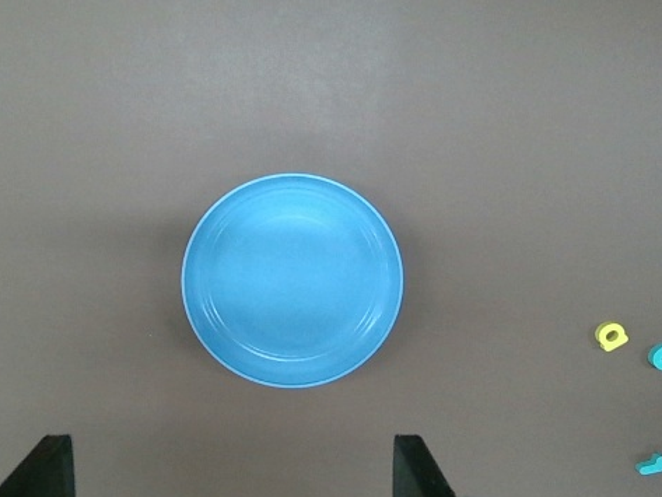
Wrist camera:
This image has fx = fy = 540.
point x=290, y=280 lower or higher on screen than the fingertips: higher
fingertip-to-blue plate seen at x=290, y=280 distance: 0.346 m
